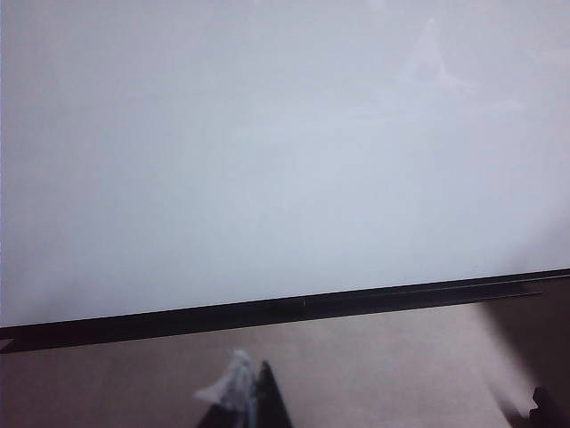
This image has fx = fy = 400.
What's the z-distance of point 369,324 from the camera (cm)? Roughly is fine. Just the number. 144
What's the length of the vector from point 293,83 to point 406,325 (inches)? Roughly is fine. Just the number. 49
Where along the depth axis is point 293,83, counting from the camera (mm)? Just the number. 365
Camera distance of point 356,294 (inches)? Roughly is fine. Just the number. 19
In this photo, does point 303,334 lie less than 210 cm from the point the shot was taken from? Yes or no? Yes.
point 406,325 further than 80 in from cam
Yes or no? No.
